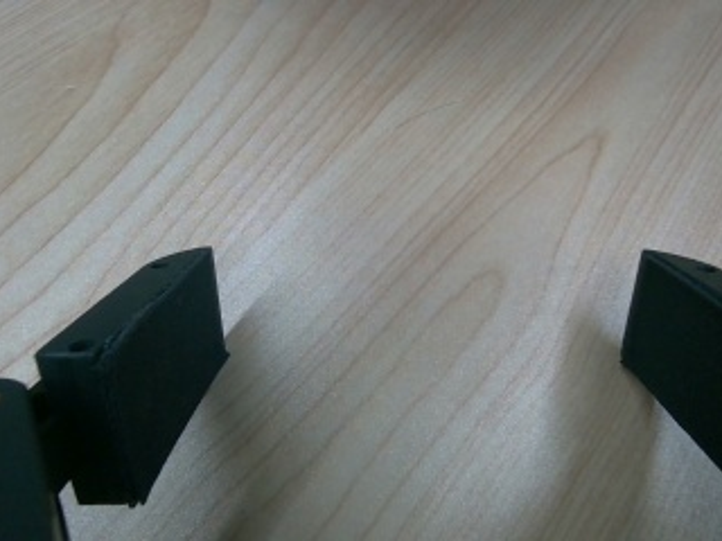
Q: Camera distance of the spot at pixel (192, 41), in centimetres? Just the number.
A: 14.2
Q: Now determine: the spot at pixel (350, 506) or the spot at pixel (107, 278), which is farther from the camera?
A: spot at pixel (107, 278)
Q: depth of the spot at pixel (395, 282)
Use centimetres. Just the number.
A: 10.8
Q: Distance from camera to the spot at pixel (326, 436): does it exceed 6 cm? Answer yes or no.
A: yes
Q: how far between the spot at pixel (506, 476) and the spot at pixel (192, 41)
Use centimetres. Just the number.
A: 13.9
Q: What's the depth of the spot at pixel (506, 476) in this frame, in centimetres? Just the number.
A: 9.1
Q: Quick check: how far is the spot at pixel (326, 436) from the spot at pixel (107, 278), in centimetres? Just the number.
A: 6.1
